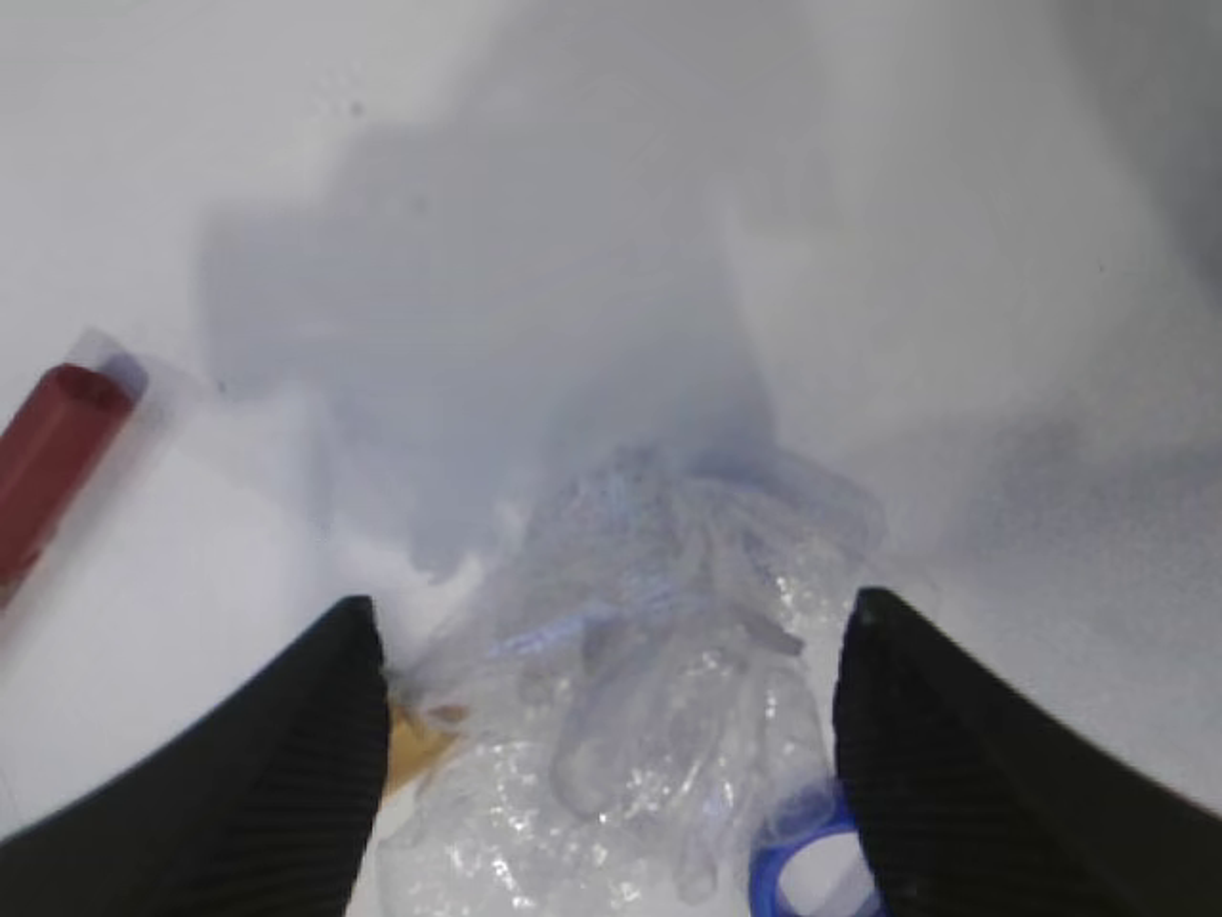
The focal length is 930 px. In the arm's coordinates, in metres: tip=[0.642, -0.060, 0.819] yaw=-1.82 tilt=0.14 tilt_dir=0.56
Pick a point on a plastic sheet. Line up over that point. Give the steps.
Plastic sheet: pixel (650, 707)
Spot straight below the gripper: (617, 539)
Offset right in the image ≈ 0.006 m
Offset up in the image ≈ -0.028 m
Image right, in the arm's axes = (cos(yaw), sin(yaw)) = (cos(-1.82), sin(-1.82)) = (-0.247, -0.969)
Image up, in the arm's axes = (-sin(yaw), cos(yaw)) = (0.969, -0.247)
Move = offset right * image right + offset up * image up = 0.006 * (-0.247, -0.969) + (-0.028) * (0.969, -0.247) = (-0.029, 0.001) m
Target = tip + move = (0.642, -0.060) + (-0.029, 0.001) = (0.613, -0.059) m
Distance to move = sqrt((-0.029)^2 + 0.001^2) = 0.029 m
Lined up before moving (within 0.02 m)? 0.029 >= 0.02, so no
